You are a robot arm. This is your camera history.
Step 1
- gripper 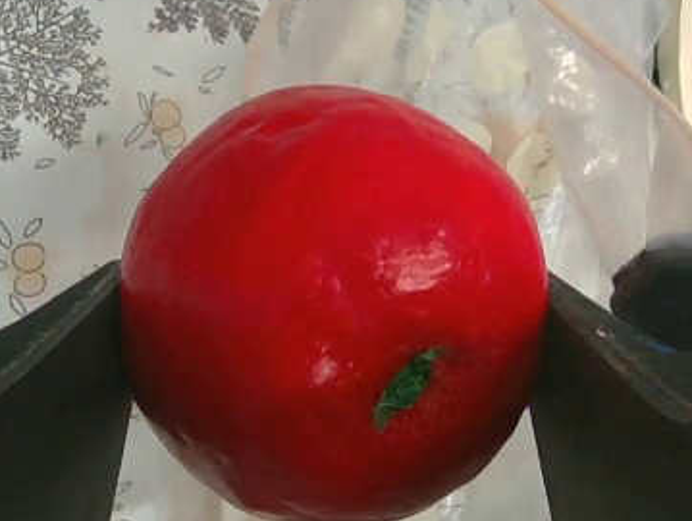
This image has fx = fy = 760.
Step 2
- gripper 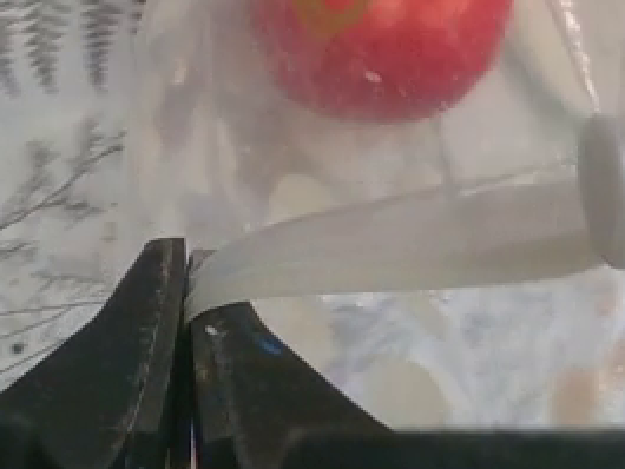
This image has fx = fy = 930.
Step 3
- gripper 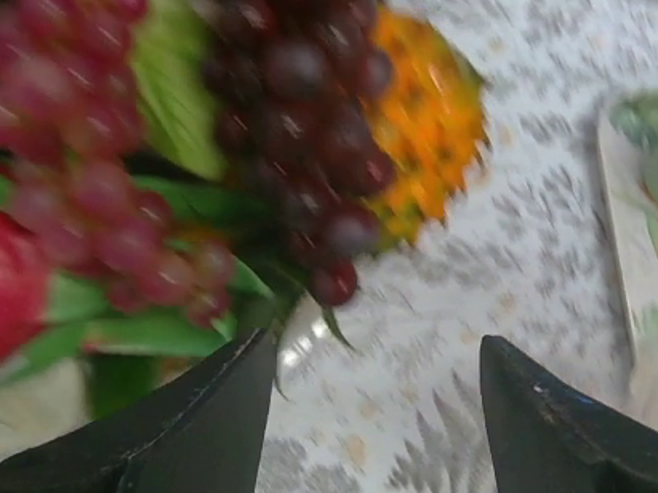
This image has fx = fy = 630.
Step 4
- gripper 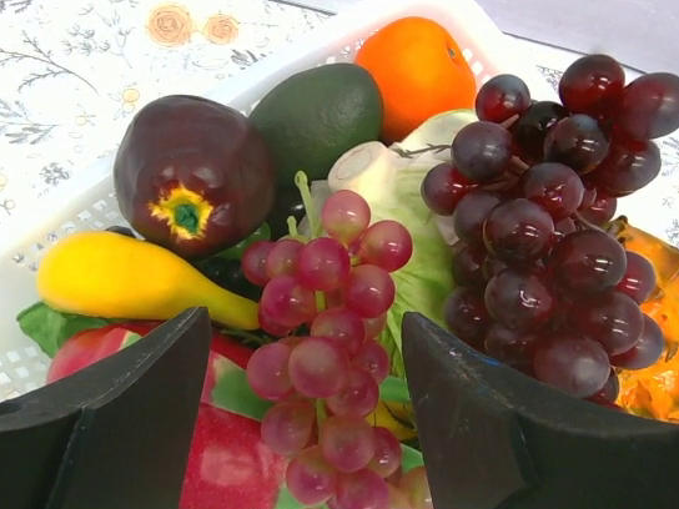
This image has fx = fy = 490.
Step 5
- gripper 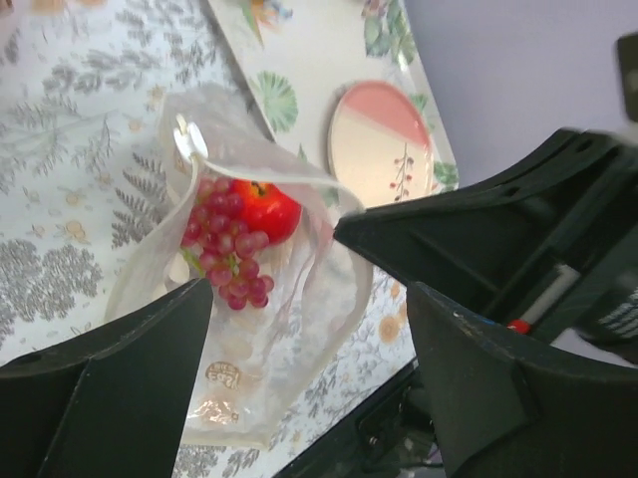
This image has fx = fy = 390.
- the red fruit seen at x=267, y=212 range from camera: 13.6 inches
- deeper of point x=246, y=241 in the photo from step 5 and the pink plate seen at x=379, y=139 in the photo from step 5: The pink plate seen at x=379, y=139 in the photo from step 5
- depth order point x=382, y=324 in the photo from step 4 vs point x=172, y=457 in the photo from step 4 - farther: Point x=382, y=324 in the photo from step 4
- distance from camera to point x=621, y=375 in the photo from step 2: 20.1 inches
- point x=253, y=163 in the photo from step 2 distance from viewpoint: 11.3 inches
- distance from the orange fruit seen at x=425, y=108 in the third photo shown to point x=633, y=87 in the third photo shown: 13.7 inches
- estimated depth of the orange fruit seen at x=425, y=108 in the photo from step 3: 10.2 inches
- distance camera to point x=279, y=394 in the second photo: 3.5 inches
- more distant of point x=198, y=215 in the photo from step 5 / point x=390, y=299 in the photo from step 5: Point x=390, y=299 in the photo from step 5
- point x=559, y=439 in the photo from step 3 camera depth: 3.3 inches
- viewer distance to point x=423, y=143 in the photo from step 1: 4.6 inches
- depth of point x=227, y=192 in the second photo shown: 11.2 inches
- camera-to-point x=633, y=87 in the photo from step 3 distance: 20.3 inches
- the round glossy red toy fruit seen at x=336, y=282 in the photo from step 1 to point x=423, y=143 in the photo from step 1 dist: 1.1 inches
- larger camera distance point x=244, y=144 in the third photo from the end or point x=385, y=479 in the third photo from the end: Point x=385, y=479 in the third photo from the end
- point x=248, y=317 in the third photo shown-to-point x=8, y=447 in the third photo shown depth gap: 1.7 inches
